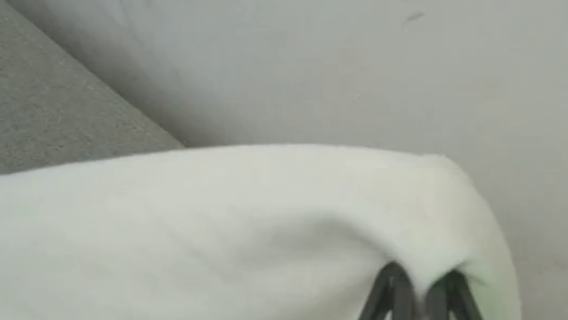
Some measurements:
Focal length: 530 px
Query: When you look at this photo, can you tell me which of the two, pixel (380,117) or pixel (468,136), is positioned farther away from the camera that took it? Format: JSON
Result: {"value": "pixel (380,117)"}
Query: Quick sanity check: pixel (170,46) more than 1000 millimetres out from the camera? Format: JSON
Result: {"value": false}
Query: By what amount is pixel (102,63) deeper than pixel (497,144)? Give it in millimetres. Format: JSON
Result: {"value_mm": 278}
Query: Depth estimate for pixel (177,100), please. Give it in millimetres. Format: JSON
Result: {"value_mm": 507}
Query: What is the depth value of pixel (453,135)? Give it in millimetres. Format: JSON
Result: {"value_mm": 303}
